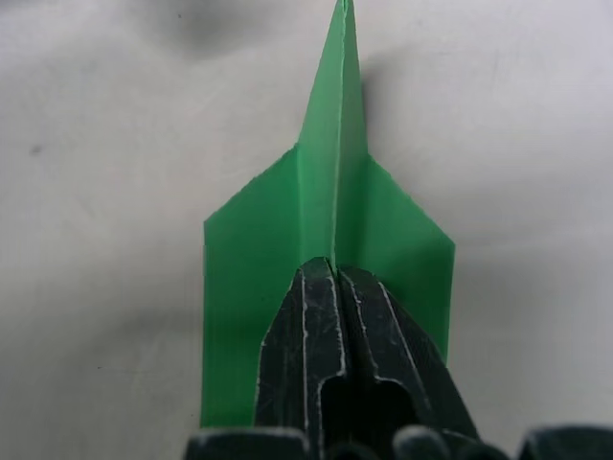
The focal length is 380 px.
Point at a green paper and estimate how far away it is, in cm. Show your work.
Pixel: (360, 230)
Edge pixels: (217, 211), (426, 216)
Apparent size = sqrt((426 - 217)^2 + (216 - 211)^2) = 209 px
Physical size ≈ 6.5 cm
Distance from the camera = focal length * physical size / apparent size = 380 * 6.5 / 209 = 11.8 cm
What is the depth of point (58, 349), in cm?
10.8
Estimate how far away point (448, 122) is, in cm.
12.4
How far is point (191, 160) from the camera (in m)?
0.123
